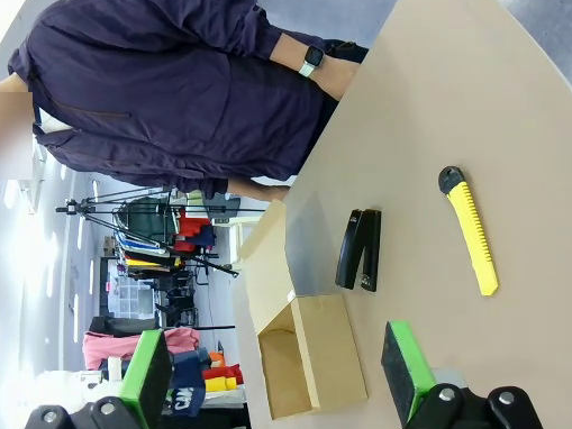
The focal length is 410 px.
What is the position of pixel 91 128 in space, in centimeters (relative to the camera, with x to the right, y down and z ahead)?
(-38.7, -17.2, 73.9)

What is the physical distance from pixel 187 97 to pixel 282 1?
9.138 ft

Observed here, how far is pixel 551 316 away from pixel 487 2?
32.5 centimetres

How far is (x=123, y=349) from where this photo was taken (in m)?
2.11

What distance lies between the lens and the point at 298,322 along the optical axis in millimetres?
625

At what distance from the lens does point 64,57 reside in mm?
633

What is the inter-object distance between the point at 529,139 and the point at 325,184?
0.42m

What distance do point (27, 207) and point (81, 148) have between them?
4049 millimetres

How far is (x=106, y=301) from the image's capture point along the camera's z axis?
540.7 centimetres

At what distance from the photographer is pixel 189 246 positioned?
15.234 feet

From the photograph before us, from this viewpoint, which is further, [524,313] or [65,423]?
[524,313]

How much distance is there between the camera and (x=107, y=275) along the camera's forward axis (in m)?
5.53

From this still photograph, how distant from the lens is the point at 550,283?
12.29 inches

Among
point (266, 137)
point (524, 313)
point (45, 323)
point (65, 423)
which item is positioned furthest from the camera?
point (45, 323)

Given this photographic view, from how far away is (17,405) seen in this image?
3.15 m

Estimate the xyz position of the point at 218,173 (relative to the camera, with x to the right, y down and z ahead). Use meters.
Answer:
(-0.148, -0.091, 0.889)

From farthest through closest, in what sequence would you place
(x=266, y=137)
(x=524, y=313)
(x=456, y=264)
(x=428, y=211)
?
(x=266, y=137) > (x=428, y=211) > (x=456, y=264) > (x=524, y=313)

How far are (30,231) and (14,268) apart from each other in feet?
2.22

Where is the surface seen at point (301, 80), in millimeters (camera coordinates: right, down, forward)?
(33, -270, 793)

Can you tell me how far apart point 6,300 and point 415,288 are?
4060mm

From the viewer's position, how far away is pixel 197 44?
712mm

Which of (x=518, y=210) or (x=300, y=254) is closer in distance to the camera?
(x=518, y=210)

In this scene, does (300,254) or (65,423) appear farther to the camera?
(300,254)
